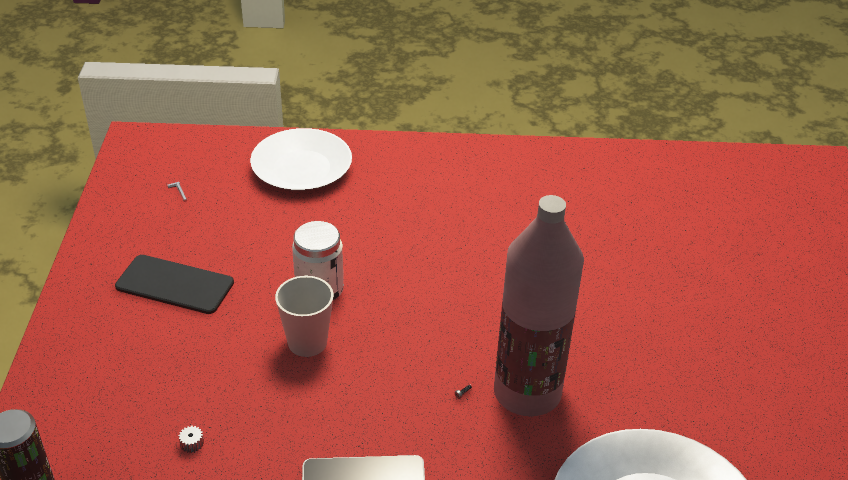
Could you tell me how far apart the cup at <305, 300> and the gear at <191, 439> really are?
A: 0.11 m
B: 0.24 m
B
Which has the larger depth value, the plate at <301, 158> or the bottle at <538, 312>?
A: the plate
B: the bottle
A
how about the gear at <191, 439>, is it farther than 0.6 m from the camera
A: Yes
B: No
A
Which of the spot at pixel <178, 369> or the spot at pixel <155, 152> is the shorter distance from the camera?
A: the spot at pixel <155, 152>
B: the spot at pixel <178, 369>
B
